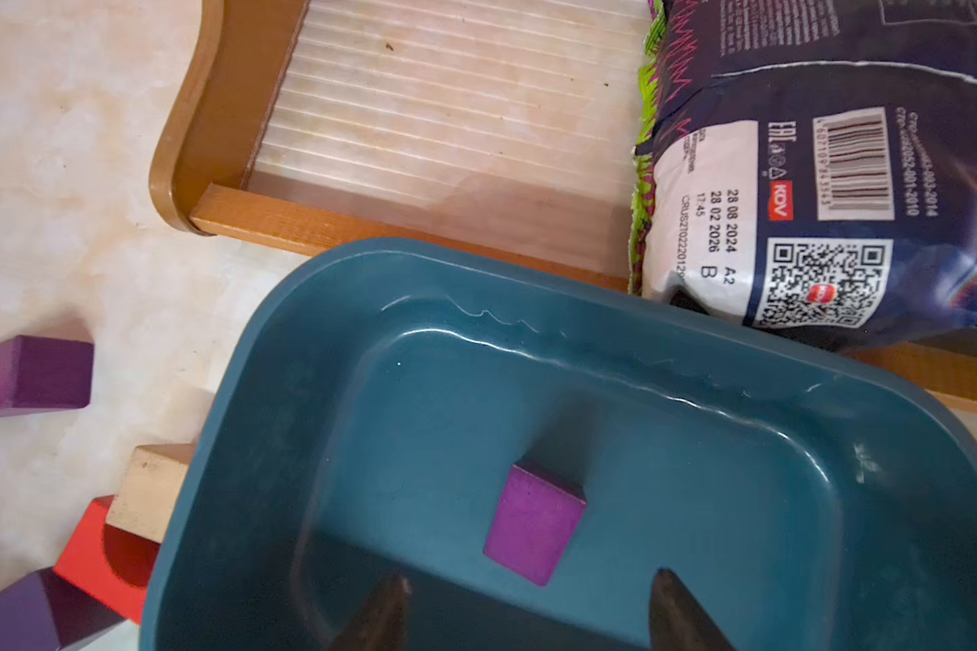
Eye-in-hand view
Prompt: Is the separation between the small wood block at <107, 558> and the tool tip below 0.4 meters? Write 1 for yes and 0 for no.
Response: 1

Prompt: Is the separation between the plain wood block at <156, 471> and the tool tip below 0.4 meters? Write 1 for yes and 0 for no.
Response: 1

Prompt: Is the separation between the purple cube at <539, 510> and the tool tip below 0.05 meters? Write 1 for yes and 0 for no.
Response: 0

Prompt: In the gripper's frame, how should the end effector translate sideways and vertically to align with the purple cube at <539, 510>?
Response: right: 0.005 meters, down: 0.037 meters

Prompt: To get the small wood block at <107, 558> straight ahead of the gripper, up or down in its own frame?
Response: down

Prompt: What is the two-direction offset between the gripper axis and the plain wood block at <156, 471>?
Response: left: 0.145 meters, down: 0.035 meters

